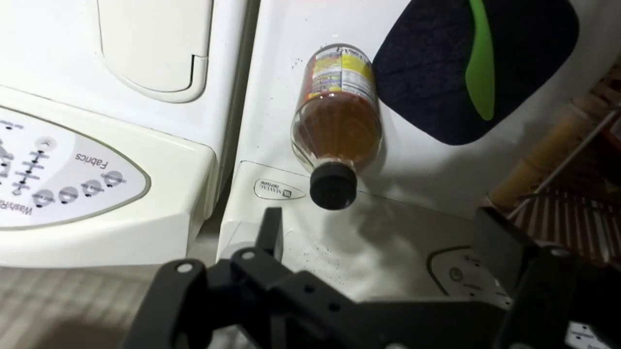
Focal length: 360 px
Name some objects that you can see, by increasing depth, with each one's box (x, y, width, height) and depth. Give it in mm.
1. brown liquid bottle: [291, 44, 91, 166]; 258 mm
2. green plastic spatula: [465, 0, 30, 121]; 345 mm
3. white washing machine: [0, 0, 259, 268]; 439 mm
4. white washing machine: [218, 0, 403, 306]; 466 mm

